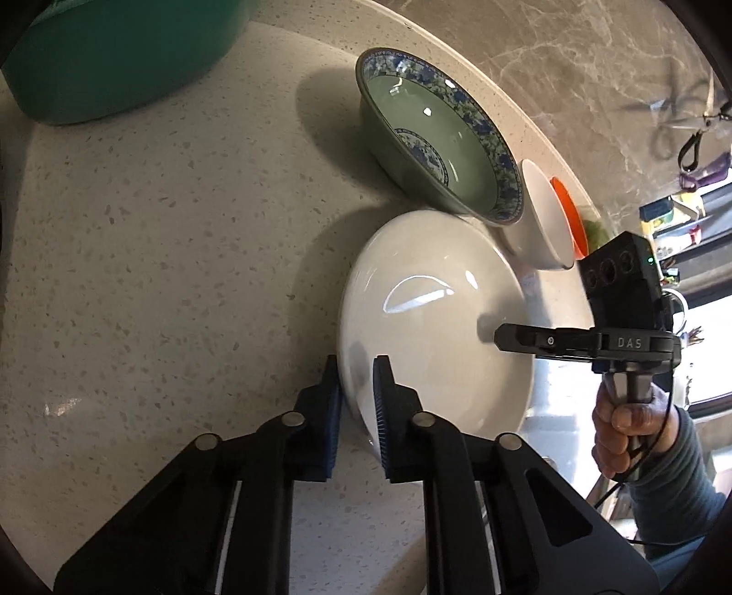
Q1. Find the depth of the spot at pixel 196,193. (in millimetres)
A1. 112 millimetres

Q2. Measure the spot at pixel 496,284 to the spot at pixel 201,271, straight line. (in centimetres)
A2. 17.7 centimetres

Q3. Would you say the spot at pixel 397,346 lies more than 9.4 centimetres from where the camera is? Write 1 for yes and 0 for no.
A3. 1

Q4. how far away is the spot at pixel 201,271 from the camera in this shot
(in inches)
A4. 4.2 inches

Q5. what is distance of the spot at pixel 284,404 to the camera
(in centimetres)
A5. 11.4 centimetres

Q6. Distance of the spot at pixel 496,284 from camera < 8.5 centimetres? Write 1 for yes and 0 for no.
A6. 0

